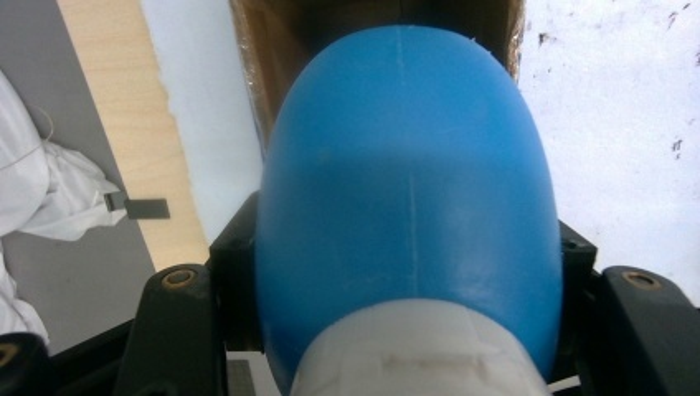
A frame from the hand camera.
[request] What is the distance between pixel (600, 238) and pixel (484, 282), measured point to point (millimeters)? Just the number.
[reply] 325
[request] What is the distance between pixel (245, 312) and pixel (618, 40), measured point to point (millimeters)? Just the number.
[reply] 321
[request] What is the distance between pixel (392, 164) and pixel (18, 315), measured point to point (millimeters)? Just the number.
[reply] 1610
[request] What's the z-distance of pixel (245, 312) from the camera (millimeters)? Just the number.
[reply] 80
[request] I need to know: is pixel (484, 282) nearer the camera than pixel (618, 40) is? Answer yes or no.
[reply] Yes
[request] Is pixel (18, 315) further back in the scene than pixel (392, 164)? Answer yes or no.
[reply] Yes
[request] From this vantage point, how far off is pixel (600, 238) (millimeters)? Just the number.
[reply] 316
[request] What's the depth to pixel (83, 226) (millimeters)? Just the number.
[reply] 1051
